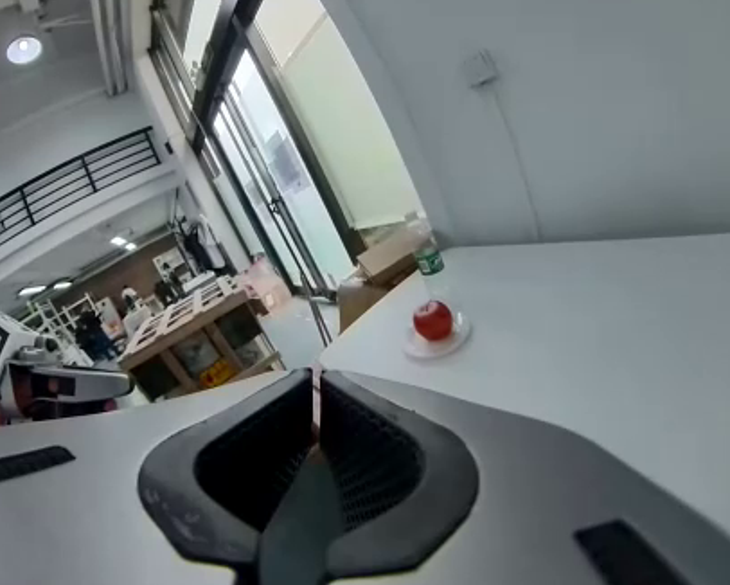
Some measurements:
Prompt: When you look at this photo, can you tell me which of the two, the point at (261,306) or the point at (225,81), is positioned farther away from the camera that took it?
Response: the point at (261,306)

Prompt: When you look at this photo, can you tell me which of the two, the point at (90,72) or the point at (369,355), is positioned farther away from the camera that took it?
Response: the point at (90,72)

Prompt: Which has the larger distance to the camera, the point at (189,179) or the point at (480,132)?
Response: the point at (189,179)

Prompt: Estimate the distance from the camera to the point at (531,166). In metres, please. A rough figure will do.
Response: 0.6 metres

